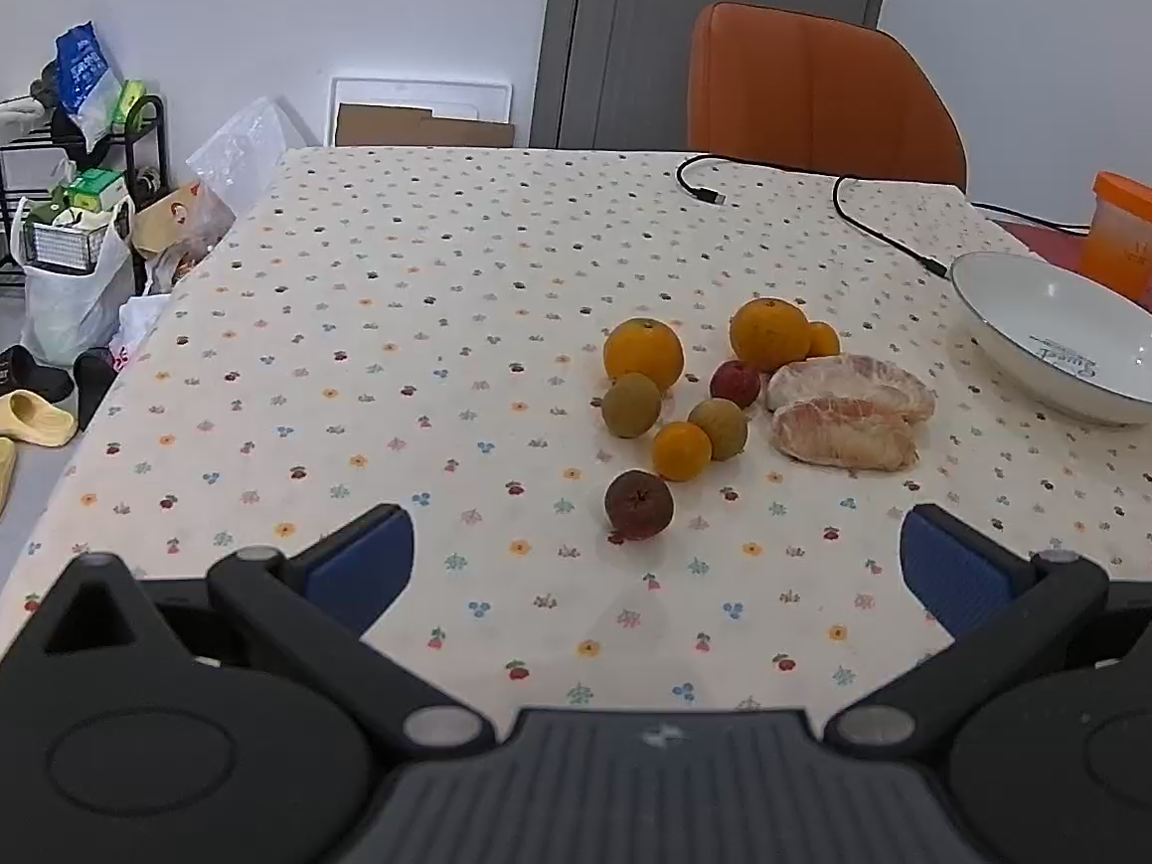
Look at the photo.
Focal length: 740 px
the dark brown fruit at pixel x=638, y=503 physical width: 26mm.
nearest pick (the dark brown fruit at pixel x=638, y=503, the red fruit at pixel x=738, y=382): The dark brown fruit.
range to the white bowl: 504mm.
